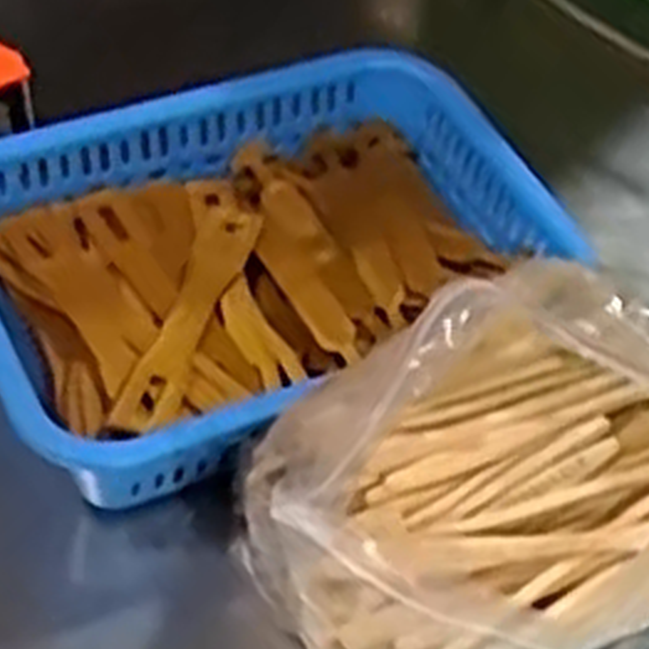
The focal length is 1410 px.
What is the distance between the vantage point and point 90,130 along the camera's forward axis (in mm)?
804

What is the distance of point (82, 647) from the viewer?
2.173ft

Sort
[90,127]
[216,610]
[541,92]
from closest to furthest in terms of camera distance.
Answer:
[216,610]
[90,127]
[541,92]

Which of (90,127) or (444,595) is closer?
(444,595)

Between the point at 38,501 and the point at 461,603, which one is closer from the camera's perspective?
the point at 461,603

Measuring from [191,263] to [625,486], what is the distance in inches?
12.29

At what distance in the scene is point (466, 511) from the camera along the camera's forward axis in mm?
536

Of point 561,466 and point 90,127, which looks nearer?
point 561,466

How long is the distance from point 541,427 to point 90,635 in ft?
0.831

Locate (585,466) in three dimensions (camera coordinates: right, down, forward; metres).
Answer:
(0.099, 0.054, 0.539)

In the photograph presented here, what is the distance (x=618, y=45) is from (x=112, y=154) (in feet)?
1.269

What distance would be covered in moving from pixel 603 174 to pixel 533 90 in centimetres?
14.2

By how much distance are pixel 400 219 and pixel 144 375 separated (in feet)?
0.619

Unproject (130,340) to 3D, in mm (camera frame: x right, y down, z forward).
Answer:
(-100, 8, 726)

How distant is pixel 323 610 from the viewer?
0.500m

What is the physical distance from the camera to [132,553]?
0.705 m

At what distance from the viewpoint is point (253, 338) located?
744 millimetres

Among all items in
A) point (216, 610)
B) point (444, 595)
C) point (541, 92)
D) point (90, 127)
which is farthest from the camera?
point (541, 92)

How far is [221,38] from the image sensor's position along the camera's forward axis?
5.368 feet

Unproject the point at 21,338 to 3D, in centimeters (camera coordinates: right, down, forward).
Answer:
(-16.3, 0.7, 75.6)

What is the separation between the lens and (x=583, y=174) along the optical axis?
0.943 metres

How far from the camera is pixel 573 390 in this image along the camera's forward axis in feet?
1.844

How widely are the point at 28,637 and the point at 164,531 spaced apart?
9.0cm
